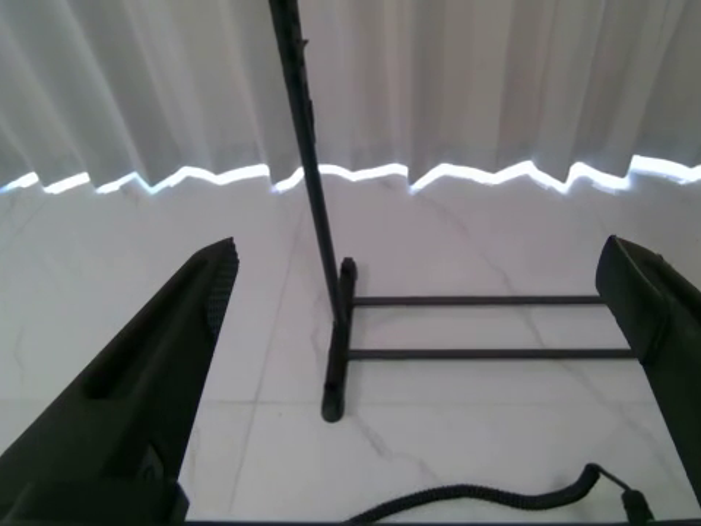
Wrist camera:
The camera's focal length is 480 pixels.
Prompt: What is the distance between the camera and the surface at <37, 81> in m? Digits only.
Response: 1.31

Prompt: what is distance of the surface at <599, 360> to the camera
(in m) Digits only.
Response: 0.93

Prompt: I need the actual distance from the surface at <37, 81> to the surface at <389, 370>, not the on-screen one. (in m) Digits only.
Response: 1.20

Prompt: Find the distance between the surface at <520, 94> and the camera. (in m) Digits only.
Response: 1.28

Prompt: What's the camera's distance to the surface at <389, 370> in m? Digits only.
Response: 0.97

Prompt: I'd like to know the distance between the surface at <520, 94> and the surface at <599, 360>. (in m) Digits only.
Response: 0.75

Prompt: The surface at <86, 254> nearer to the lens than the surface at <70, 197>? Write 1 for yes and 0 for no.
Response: 1

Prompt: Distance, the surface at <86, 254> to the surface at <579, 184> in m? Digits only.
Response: 1.40

